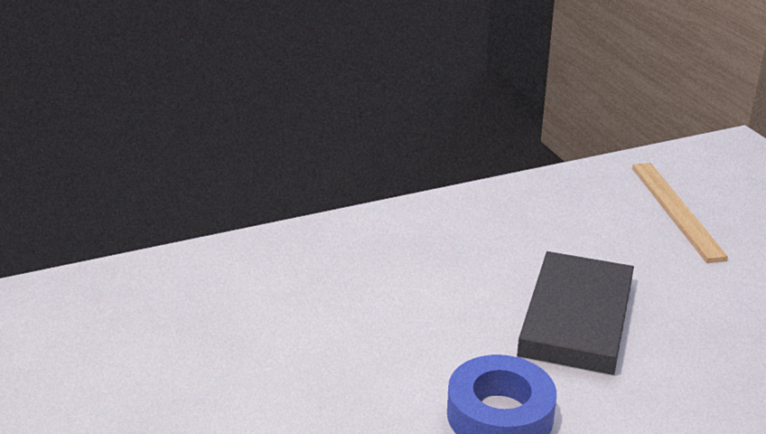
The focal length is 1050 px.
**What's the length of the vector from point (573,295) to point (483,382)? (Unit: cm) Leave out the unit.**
10.1

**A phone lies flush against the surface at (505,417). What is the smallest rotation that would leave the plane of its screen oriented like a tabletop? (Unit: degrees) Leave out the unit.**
0

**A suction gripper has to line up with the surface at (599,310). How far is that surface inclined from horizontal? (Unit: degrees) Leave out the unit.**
0

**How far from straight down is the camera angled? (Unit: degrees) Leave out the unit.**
58

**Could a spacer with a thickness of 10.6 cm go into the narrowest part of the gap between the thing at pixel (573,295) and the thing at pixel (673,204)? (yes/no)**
no

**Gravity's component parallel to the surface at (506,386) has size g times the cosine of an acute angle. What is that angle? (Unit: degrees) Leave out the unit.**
0

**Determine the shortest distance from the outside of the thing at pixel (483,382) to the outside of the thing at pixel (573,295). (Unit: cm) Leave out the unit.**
2.3

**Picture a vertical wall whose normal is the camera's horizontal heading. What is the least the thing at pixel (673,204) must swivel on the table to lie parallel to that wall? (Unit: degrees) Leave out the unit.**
80

